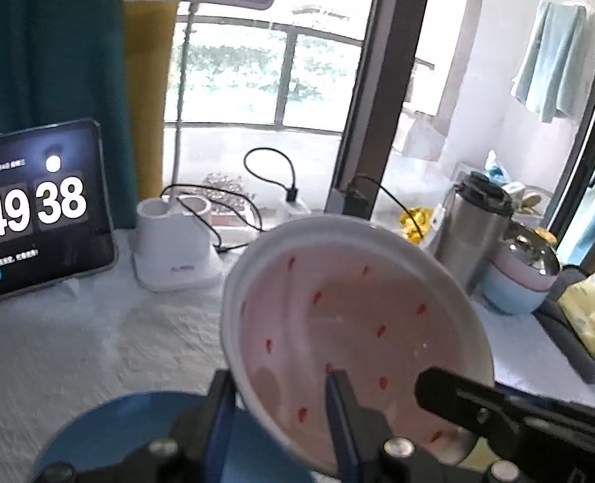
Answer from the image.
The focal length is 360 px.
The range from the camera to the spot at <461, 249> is 16 inches.
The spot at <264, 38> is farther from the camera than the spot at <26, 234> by 56 inches.
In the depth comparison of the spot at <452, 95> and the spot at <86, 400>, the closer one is the spot at <86, 400>.
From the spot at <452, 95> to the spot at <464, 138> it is 14 inches.
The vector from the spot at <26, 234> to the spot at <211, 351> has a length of 10 inches.
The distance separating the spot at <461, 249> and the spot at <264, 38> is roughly 70 inches.
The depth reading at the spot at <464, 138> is 90 inches.
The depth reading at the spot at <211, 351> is 12 inches.
